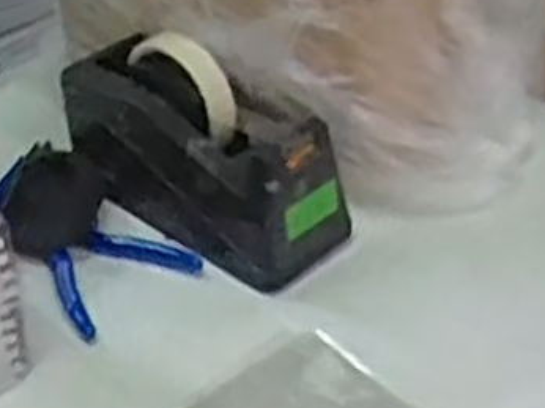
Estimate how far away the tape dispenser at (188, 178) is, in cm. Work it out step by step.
Endpoints: (62, 71), (346, 241)
True span ≈ 21.9 cm
Apparent span = sqrt((346 - 62)^2 + (241 - 71)^2) = 331 px
Focal length ≈ 1080 px
Distance from the camera = focal length * true span / apparent span = 1080 * 21.9 / 331 = 71.5 cm
